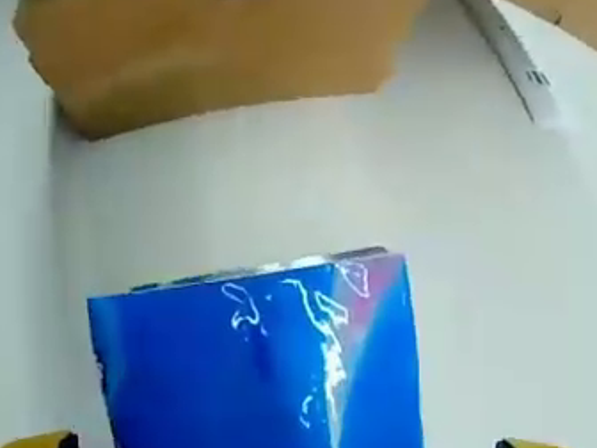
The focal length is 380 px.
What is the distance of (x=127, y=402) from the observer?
8.3cm

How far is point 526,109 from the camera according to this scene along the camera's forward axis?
0.217m

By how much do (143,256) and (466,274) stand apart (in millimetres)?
155

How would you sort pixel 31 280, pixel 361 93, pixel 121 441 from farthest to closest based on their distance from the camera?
pixel 361 93
pixel 31 280
pixel 121 441

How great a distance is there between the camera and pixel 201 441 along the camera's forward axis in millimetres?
81

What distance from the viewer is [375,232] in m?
0.173

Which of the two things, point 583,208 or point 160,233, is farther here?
point 583,208

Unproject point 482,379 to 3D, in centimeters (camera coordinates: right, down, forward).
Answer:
(9.4, 7.4, 15.9)

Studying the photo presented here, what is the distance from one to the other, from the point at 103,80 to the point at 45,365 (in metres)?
0.129

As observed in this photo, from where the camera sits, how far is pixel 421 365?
0.158 m

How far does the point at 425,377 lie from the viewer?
0.156 metres

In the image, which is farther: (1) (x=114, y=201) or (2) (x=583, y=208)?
(2) (x=583, y=208)

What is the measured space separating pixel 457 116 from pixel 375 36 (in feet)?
0.264

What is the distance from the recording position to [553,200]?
0.647ft

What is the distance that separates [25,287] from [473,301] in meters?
0.221

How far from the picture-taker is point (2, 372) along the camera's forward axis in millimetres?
128

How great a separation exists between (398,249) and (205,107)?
116 mm

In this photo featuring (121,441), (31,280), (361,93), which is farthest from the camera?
(361,93)

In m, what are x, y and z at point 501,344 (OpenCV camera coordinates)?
(0.107, 0.058, 0.166)

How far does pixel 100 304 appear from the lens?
0.300ft

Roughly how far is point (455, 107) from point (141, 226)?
186 mm

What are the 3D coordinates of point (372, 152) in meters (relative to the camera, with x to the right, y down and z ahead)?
(0.038, -0.037, 0.186)

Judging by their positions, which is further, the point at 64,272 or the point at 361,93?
the point at 361,93
